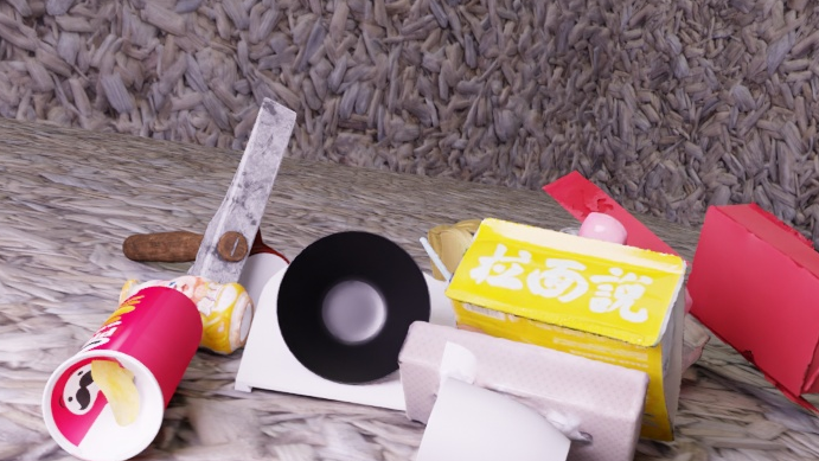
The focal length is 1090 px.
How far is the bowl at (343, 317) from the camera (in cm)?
89.6
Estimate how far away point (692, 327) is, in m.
1.117
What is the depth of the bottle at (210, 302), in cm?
93.6
